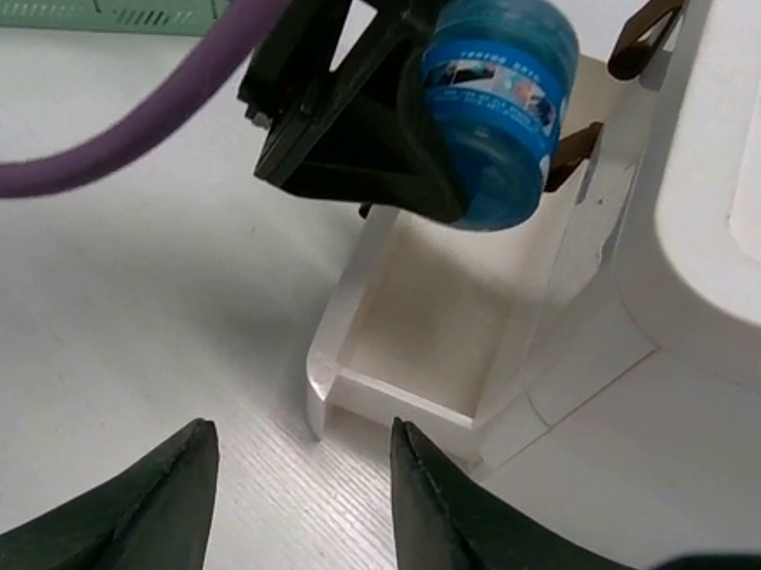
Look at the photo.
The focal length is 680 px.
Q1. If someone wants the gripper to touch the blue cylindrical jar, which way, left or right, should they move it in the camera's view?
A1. right

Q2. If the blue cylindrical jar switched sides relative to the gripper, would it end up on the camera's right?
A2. no

